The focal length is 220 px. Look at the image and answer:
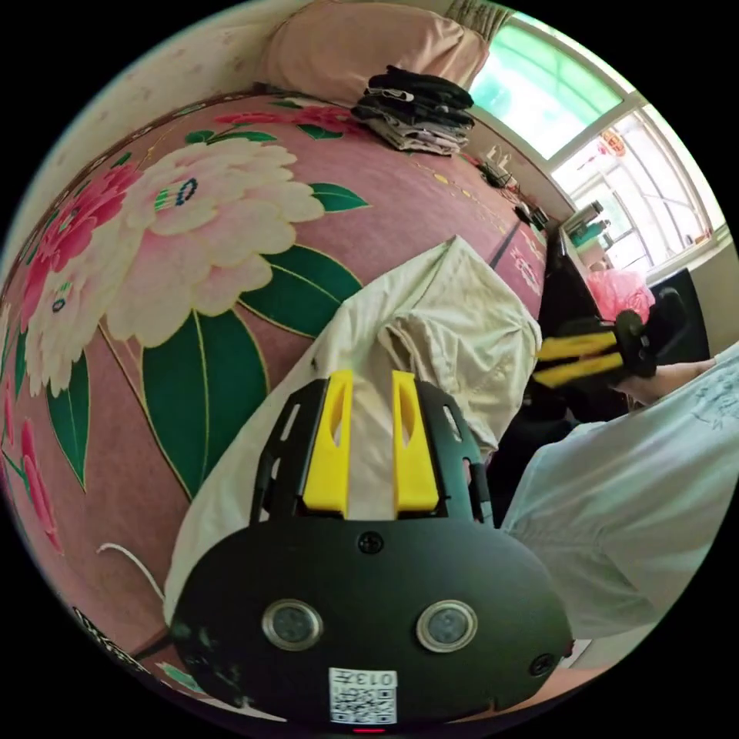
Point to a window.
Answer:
[585, 115]

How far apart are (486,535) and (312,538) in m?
0.047

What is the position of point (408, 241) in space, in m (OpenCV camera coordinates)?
(0.064, -0.239, 0.340)

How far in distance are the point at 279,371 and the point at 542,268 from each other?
92.9 cm

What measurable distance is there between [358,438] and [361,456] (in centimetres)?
1.9

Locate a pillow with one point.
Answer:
[369, 45]

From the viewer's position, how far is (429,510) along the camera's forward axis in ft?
0.201

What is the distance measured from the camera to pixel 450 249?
1.044ft

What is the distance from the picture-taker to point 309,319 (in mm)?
242

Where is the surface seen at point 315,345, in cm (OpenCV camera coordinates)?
(-5.7, -3.1, 21.2)

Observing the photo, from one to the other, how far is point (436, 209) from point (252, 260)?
1.427 ft

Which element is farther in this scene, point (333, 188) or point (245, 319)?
point (333, 188)

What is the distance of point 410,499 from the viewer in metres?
0.062

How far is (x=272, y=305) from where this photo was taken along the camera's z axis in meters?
0.231

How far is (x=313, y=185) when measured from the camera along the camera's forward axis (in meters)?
0.309

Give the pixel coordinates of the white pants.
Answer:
(454, 339)

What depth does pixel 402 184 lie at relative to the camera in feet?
1.327

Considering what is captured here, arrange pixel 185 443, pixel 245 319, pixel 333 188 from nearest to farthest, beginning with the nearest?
pixel 185 443 < pixel 245 319 < pixel 333 188

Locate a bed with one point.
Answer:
(192, 254)

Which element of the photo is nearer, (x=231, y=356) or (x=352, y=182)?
(x=231, y=356)

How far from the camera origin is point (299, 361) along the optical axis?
20.9cm
